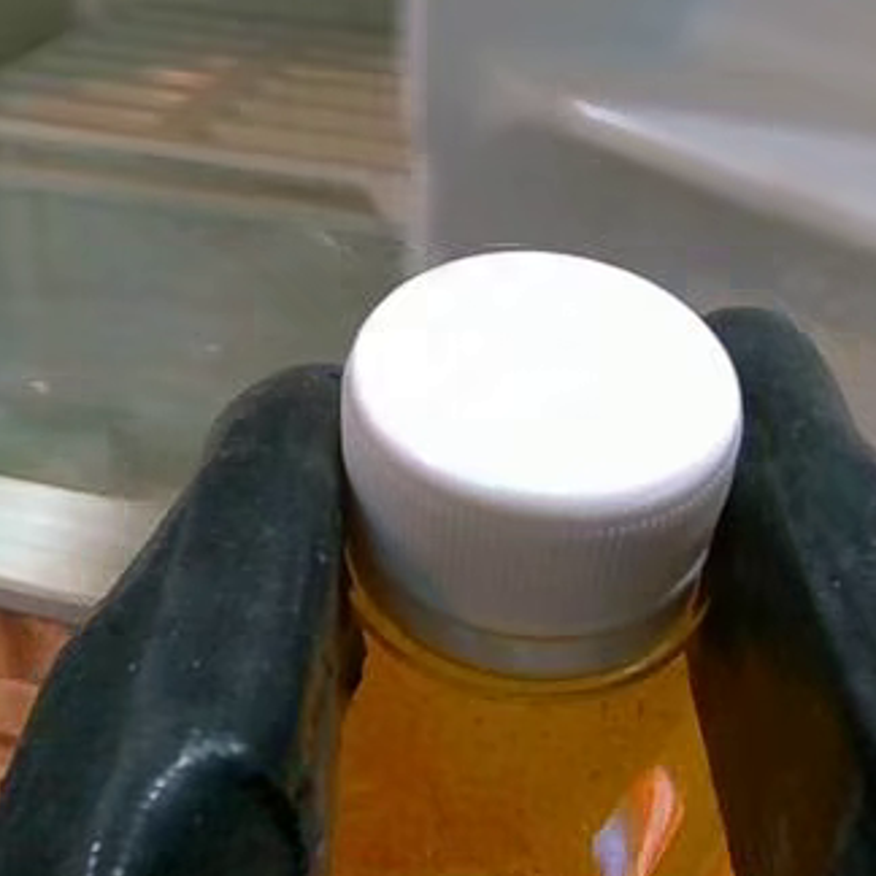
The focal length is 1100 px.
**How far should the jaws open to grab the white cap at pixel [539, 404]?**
0.026 m

